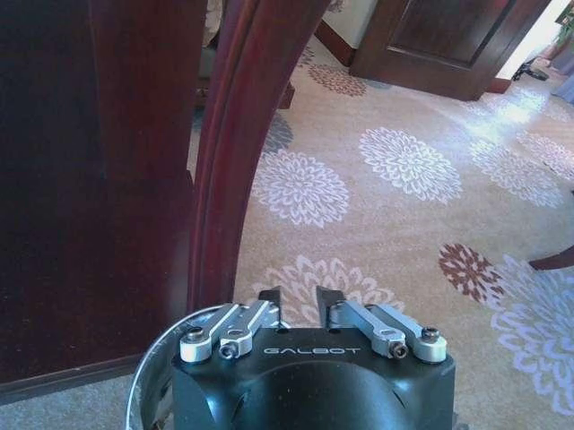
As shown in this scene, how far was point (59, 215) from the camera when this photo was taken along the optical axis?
66.9cm

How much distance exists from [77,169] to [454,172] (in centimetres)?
130.1

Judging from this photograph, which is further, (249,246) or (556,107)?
(556,107)

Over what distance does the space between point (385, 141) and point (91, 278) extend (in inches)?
45.60

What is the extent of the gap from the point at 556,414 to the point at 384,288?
0.452 metres

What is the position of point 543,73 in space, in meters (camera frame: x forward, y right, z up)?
(2.959, 2.211, 1.225)

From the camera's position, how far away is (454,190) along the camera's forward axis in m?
1.303

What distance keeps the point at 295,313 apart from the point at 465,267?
0.579m

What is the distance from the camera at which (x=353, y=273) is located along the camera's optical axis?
88.4 cm

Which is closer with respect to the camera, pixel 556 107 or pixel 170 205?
pixel 170 205

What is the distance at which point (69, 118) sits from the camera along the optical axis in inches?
25.57

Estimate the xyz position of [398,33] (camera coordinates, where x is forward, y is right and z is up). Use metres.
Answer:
(1.677, 0.556, 0.884)

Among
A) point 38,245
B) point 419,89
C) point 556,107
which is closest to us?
point 38,245

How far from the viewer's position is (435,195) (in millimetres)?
1241

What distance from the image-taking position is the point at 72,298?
22.84 inches

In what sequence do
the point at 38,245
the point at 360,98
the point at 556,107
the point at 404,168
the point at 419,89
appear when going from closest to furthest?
1. the point at 38,245
2. the point at 404,168
3. the point at 360,98
4. the point at 419,89
5. the point at 556,107

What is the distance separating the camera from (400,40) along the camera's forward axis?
170.4 cm

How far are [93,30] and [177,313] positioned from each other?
49.0 cm

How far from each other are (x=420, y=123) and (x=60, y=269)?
1528 mm

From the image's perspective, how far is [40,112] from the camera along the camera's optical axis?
624 millimetres

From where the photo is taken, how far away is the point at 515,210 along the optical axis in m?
1.334

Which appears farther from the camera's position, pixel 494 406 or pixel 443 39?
pixel 443 39

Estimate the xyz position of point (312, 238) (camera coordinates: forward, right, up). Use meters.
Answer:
(0.923, 0.077, -0.058)
